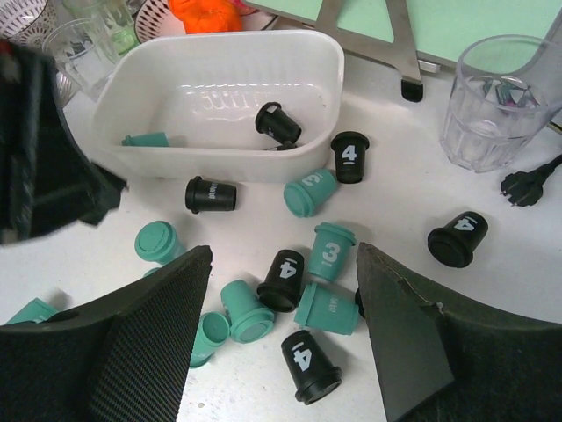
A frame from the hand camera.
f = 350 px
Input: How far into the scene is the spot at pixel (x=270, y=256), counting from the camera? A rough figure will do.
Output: 12in.
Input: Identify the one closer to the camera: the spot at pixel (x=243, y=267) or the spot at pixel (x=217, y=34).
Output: The spot at pixel (x=243, y=267).
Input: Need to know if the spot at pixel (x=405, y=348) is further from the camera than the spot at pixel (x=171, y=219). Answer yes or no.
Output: No.
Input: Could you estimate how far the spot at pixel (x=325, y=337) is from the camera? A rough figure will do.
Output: 11in.
